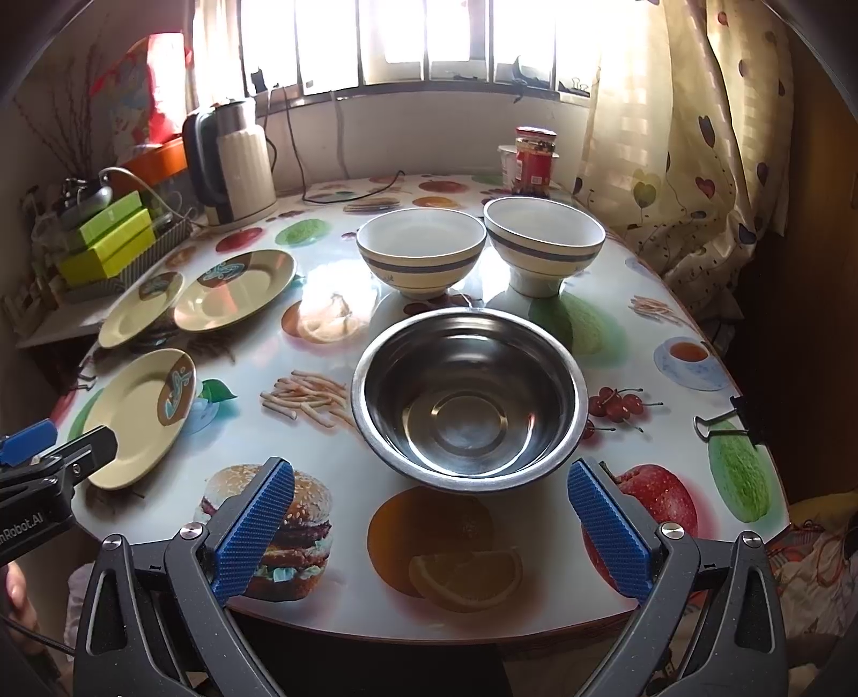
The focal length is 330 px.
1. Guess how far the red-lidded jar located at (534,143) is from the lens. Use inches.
16 in
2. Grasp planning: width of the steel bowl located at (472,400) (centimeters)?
13 cm
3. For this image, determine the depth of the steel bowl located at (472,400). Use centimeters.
21 cm
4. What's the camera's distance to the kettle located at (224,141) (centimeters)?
37 cm
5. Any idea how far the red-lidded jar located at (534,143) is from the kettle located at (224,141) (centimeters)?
50 cm
